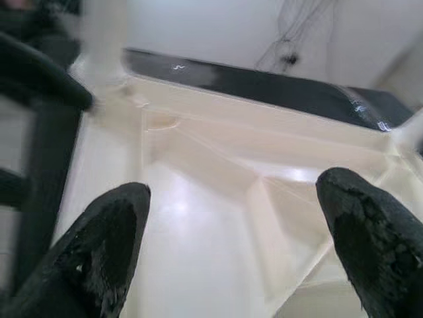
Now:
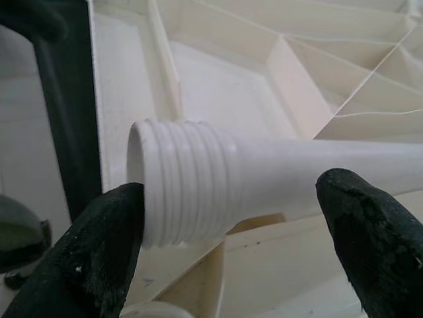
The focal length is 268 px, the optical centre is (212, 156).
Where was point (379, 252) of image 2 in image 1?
on the gripper
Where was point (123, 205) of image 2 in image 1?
on the gripper
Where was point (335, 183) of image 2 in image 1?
on the gripper
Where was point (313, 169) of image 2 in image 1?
out of view
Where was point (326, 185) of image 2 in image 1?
on the gripper
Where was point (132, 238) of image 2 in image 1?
on the gripper
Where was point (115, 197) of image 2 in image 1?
on the gripper
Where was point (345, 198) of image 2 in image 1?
on the gripper
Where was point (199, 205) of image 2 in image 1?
out of view
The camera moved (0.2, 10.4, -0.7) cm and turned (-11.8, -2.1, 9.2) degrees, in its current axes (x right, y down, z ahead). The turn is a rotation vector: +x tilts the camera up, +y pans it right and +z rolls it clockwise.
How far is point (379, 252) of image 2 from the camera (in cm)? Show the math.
In image 1: it moves with the camera, so can't triangulate
Estimated depth ≈ 6.5 cm
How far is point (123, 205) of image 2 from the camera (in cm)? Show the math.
In image 1: it moves with the camera, so can't triangulate
Estimated depth ≈ 7.6 cm
